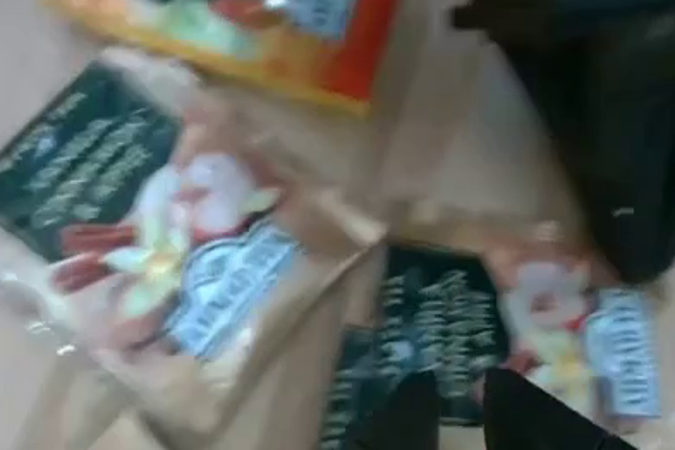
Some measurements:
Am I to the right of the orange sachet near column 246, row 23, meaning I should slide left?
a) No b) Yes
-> b) Yes
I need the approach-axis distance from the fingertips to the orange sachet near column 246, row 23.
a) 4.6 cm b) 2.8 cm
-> a) 4.6 cm
